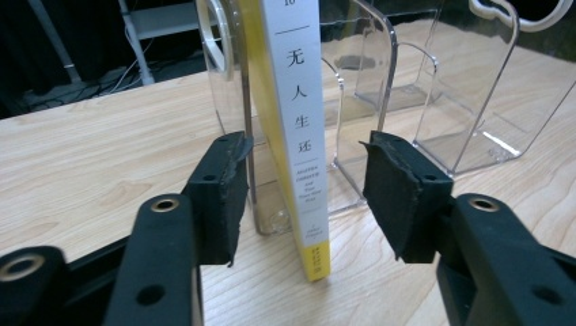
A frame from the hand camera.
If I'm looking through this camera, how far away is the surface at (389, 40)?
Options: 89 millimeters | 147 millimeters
147 millimeters
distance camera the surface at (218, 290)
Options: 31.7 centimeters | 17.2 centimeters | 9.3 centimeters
17.2 centimeters
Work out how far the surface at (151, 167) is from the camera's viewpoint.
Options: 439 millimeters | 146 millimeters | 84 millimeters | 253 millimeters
253 millimeters
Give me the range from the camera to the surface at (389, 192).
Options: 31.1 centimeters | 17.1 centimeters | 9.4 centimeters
9.4 centimeters
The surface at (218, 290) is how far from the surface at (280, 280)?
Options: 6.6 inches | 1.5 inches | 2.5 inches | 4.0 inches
1.5 inches
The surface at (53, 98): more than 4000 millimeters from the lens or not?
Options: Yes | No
No
